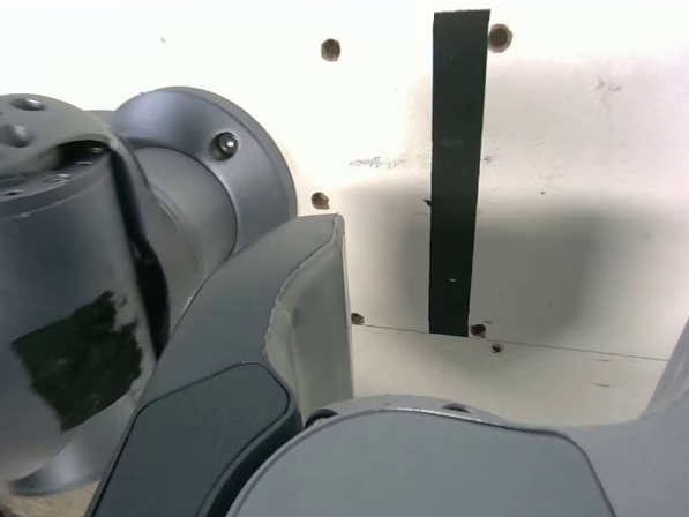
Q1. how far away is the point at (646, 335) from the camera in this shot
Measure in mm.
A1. 208

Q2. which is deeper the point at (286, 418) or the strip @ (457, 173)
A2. strip @ (457, 173)

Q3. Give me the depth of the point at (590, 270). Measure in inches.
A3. 7.9

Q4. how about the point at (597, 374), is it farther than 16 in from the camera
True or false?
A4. false

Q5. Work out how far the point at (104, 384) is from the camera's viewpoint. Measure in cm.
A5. 13.9

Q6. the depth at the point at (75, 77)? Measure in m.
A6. 0.216

